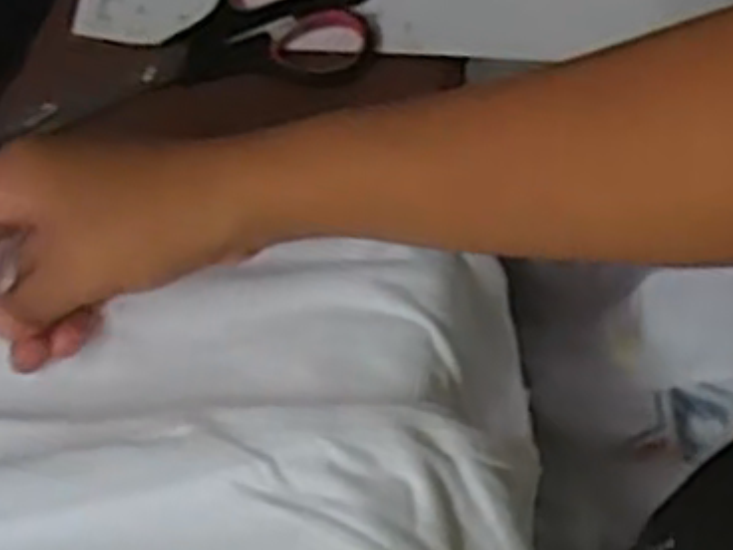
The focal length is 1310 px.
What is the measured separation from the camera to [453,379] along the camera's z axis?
0.52 metres

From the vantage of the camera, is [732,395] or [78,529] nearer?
[78,529]

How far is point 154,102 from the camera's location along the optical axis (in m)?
0.57

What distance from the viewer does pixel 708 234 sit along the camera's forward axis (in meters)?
0.40

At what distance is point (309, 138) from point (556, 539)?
0.57m

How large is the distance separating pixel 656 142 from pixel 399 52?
0.21 meters

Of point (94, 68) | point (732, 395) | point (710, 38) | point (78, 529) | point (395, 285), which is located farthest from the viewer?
point (732, 395)

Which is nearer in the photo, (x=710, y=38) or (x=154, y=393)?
(x=710, y=38)

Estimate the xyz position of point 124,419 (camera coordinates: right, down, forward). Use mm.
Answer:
(-89, 53, 479)

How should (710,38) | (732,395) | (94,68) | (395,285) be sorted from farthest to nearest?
(732,395), (94,68), (395,285), (710,38)

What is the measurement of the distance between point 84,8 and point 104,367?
0.615 feet

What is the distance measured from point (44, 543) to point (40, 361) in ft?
0.23

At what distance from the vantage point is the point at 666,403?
0.81 meters

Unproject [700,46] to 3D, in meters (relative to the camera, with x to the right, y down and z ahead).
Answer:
(0.100, -0.068, 0.391)

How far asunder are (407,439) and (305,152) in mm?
123

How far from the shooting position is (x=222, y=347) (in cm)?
50.3

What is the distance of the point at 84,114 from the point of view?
1.877 feet

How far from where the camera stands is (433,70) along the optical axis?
0.58m

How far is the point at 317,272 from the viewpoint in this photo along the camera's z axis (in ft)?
1.69

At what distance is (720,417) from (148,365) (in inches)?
17.18

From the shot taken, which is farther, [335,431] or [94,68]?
[94,68]

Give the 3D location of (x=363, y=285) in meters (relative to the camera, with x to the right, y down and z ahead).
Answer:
(-0.001, 0.004, 0.512)

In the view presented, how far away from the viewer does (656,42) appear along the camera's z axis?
401 millimetres
